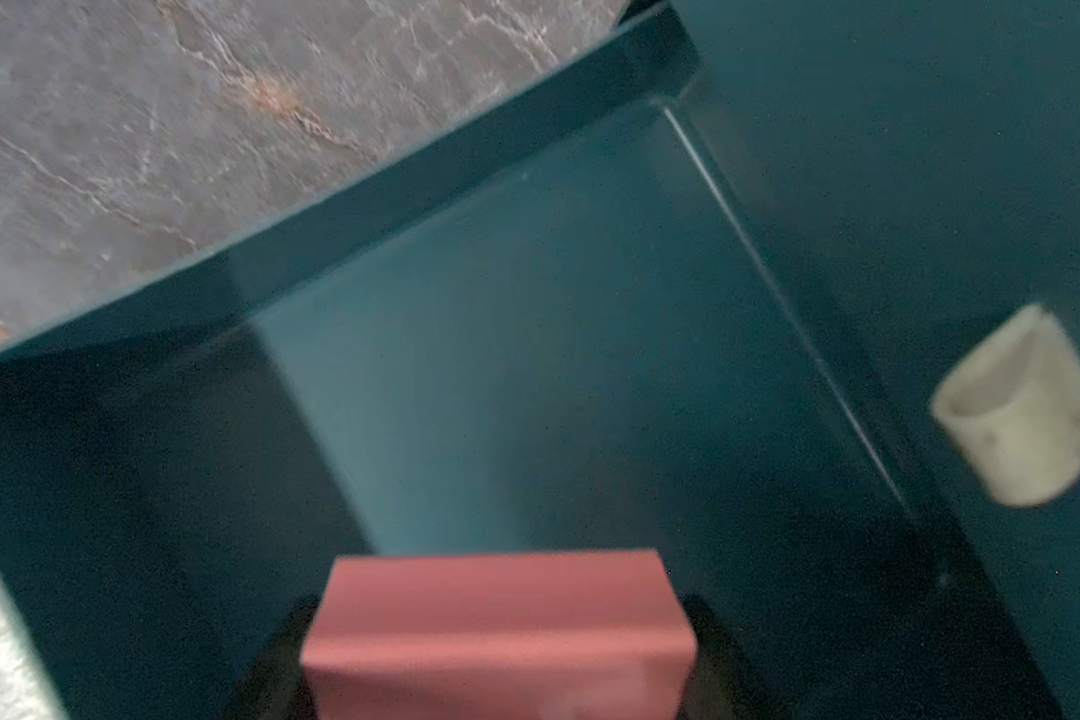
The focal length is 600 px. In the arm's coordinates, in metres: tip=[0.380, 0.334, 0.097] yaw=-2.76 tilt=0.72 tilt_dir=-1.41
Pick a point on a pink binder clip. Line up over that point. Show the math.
Pink binder clip: pixel (498, 655)
Going straight down, the gripper lands at: (495, 638)
Gap right in the picture ≈ -0.004 m
Gap up in the picture ≈ 0.005 m, ignoring height (the point only appears below the landing spot because of the viewpoint)
Picture right, in the arm's axes = (cos(yaw), sin(yaw)) = (cos(-2.76), sin(-2.76)) = (-0.928, -0.372)
Picture up, in the arm's axes = (-sin(yaw), cos(yaw)) = (0.372, -0.928)
Move = gap right × picture right + gap up × picture up = -0.004 × (-0.928, -0.372) + 0.005 × (0.372, -0.928) = (0.006, -0.003) m
Target = tip + move = (0.380, 0.334) + (0.006, -0.003) = (0.386, 0.331) m
Length of the move = √(0.006² + (-0.003)²) = 0.007 m
Lined up before the move (within 0.02 m)? 0.007 < 0.02, so yes
